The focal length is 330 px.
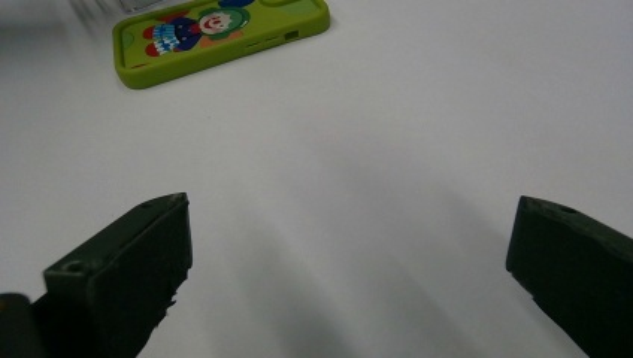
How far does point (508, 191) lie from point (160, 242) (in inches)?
5.70

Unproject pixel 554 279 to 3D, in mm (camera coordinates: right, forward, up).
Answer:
(55, 74, -23)

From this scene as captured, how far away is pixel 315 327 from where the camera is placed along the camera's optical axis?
12.3cm

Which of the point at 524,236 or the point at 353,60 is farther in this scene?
the point at 353,60

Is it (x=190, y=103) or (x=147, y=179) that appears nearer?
(x=147, y=179)

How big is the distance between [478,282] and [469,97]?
0.108 meters

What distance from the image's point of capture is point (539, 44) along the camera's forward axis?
0.208 metres

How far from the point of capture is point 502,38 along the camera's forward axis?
0.705ft

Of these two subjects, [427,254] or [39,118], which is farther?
[39,118]

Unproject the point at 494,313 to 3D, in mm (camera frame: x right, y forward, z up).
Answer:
(66, 119, -50)

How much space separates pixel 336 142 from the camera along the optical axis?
0.174 m

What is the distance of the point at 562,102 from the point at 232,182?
0.603 feet

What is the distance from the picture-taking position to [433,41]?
8.63 inches

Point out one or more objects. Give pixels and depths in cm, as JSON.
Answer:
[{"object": "green phone", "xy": [217, 35], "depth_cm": 22.6}]

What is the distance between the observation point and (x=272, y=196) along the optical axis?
15.8cm

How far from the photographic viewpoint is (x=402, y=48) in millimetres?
217

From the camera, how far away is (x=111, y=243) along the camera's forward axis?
0.062 metres

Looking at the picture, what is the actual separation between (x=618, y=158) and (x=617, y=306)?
0.130 metres
